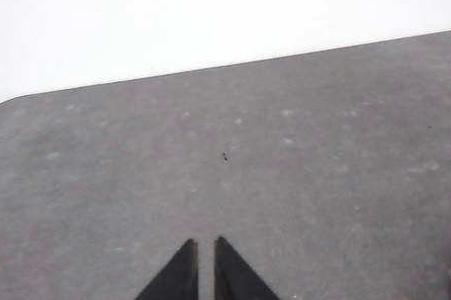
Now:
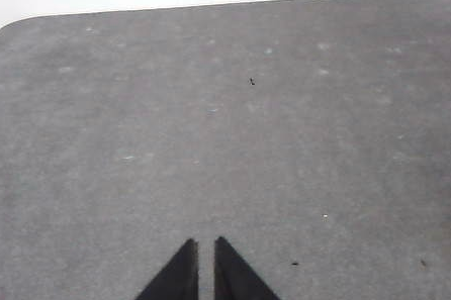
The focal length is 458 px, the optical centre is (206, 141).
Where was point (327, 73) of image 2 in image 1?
[291, 142]
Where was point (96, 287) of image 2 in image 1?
out of view
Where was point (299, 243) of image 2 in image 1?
out of view
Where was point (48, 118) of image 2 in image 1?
[41, 212]
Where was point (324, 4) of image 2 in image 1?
[285, 65]
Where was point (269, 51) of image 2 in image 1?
[239, 121]
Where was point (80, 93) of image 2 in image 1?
[68, 181]
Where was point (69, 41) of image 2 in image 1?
[53, 123]
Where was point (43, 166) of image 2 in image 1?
[42, 264]
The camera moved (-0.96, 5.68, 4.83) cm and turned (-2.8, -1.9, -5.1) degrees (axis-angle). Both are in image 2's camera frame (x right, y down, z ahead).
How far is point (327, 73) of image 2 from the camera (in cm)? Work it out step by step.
Match in image 1: (291, 142)
Lens distortion: small
Corrected for the turn = (291, 142) rotated by (2.8, 1.9, 5.1) degrees = (307, 128)
Disparity in y = 128 − 73 = 55 px
Pixels from centre = 128 − 141 = -13 px
Depth = (focal length × move down − pixels from centre × move ahead) / disparity = (458 × 5.68 − (-13) × 4.83) / 55 = (2601.44 − (-62.79)) / 55 = 2664.23 / 55 = 48.4 cm
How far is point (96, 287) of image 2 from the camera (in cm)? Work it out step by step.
Match in image 1: out of view, so can't triangulate
Estimated depth ≈ 26.4 cm
